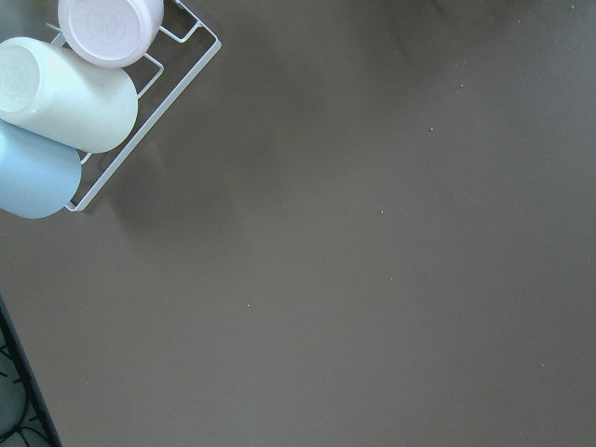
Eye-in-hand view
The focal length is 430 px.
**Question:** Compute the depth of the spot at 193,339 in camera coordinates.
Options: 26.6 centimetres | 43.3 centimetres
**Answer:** 43.3 centimetres

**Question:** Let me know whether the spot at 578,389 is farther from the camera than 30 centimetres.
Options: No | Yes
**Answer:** Yes

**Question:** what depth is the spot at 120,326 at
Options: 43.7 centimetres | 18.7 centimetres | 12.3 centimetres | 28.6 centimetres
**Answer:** 43.7 centimetres

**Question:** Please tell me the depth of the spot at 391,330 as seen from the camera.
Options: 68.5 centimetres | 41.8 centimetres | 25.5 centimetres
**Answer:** 41.8 centimetres

